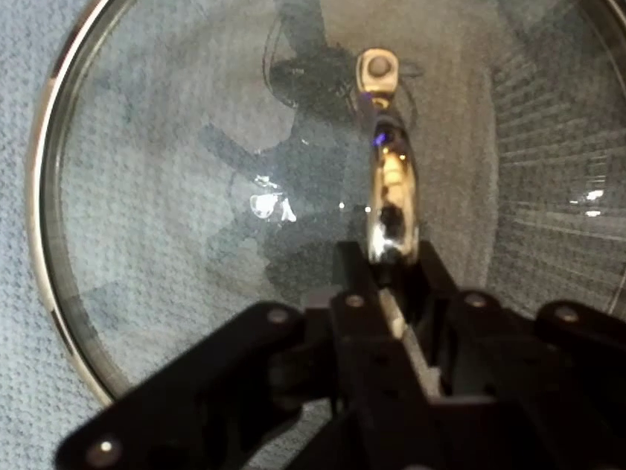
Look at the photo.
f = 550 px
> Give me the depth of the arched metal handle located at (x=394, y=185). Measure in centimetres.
The camera is 15.8 cm from the arched metal handle located at (x=394, y=185).
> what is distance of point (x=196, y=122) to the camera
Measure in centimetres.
The camera is 21.3 cm from point (x=196, y=122).
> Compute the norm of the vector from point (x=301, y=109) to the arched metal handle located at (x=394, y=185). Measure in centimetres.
Around 6.9 cm.
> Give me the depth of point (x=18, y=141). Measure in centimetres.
Roughly 21.0 cm.
